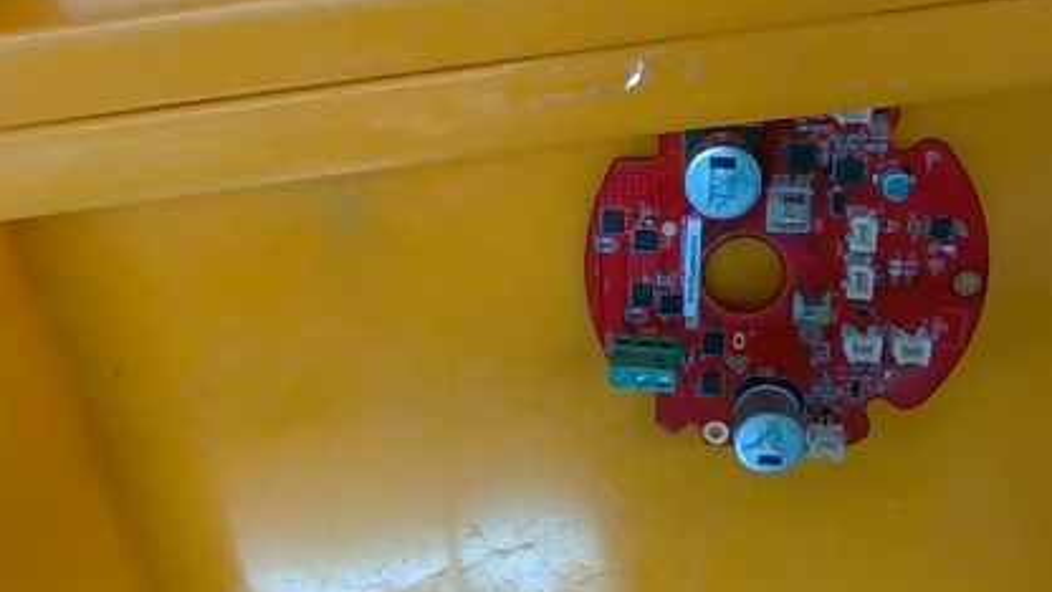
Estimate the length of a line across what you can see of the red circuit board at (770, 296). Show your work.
True size ≈ 9.1 cm
Edge pixels: (592, 319), (986, 270)
Size in pixels = √((986 - 592)² + (319 - 270)²) = 397 px
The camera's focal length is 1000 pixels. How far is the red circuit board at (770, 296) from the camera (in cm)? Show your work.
Distance from the camera = focal length · true size / size in pixels = 1000 · 9.1 / 397 = 22.9 cm
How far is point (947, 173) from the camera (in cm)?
21.7
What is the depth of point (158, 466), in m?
0.261
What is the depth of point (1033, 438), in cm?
25.7
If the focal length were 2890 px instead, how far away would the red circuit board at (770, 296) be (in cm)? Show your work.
Distance from the camera = focal length · true size / size in pixels = 2890 · 9.1 / 397 = 66.2 cm
